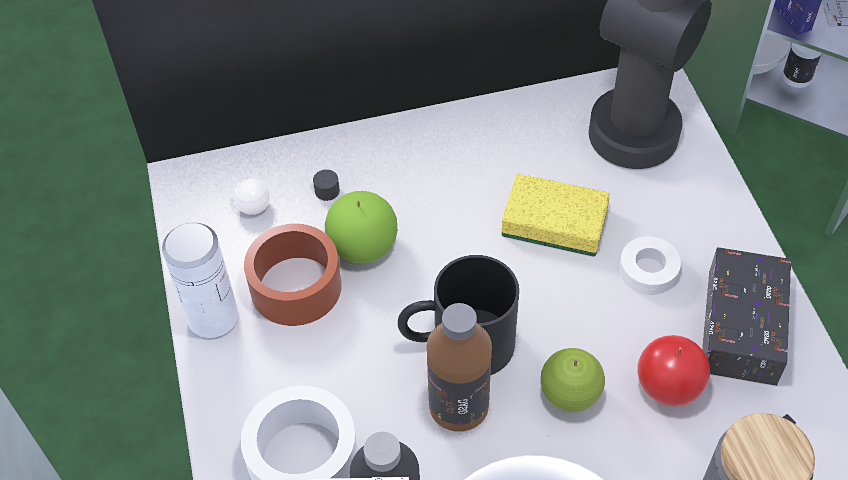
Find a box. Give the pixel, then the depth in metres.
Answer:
[747, 316], 1.115 metres

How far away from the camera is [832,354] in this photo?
44.86 inches

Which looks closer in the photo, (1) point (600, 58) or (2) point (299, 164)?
(2) point (299, 164)

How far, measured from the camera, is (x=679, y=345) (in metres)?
1.08

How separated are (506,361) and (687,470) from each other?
0.20 m

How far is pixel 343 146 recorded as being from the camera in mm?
1316

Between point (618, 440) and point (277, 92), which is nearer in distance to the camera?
point (618, 440)

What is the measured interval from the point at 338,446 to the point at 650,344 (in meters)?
0.31

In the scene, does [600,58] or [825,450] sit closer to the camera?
[825,450]

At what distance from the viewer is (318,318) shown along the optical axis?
117.6 centimetres

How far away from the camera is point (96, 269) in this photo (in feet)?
7.61

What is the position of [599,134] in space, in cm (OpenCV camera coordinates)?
(19.6, -11.8, 127.6)

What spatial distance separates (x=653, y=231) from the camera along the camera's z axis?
1.23 metres

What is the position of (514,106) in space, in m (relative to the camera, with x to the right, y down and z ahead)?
(0.107, -0.158, 1.347)

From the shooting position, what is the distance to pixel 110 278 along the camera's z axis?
7.565 ft

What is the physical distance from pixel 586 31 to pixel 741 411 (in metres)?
0.55

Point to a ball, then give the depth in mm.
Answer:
(251, 196), 1230 mm

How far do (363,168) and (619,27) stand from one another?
0.33 metres

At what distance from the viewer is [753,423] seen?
37.29 inches
